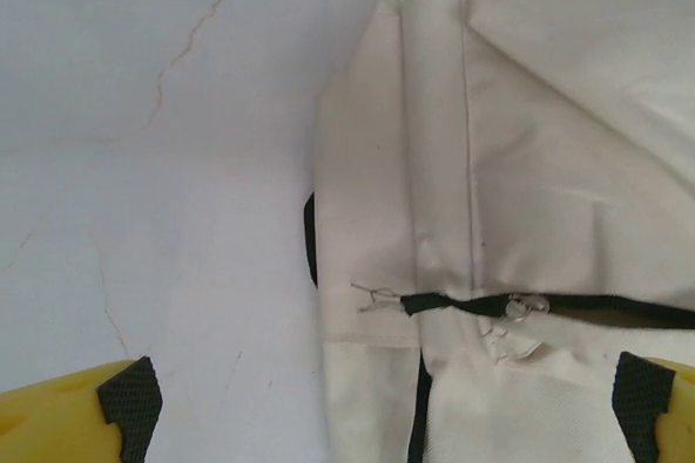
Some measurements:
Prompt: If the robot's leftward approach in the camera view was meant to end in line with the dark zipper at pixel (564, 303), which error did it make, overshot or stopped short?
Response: overshot

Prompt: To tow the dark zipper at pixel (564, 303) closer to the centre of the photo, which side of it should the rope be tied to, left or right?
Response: left

